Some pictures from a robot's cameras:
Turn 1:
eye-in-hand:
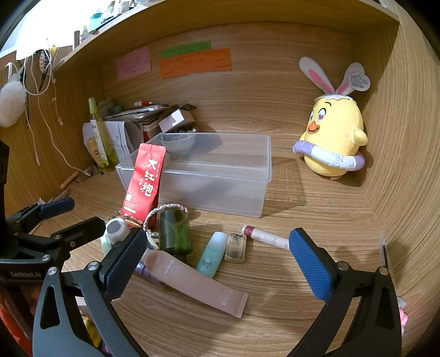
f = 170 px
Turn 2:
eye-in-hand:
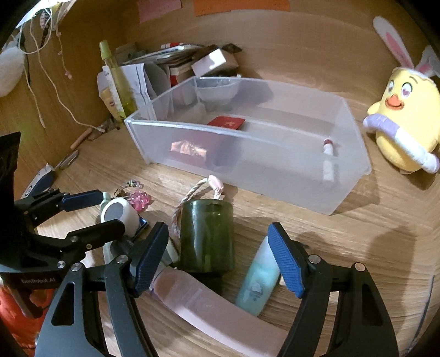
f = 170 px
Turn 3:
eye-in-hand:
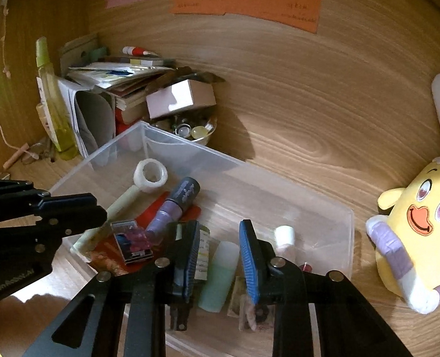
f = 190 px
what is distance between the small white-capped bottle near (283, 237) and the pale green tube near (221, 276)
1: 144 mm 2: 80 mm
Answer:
2
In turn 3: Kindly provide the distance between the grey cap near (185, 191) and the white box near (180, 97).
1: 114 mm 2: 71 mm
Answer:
1
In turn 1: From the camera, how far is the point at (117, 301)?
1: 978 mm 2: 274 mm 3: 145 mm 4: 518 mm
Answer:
3
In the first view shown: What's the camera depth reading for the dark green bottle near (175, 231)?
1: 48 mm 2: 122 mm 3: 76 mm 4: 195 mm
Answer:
4
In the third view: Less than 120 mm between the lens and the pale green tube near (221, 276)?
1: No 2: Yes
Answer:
1
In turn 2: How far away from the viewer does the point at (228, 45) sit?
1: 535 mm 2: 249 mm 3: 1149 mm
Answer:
2
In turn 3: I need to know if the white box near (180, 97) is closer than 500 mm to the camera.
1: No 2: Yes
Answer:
2
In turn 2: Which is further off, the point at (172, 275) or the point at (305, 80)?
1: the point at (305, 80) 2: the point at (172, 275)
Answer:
1
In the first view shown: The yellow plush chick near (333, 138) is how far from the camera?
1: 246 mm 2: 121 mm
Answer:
1
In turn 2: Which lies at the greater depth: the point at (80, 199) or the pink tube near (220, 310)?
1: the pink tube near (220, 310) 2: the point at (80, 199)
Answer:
2
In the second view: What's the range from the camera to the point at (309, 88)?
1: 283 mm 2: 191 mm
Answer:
2
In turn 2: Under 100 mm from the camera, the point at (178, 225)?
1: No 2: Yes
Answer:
1
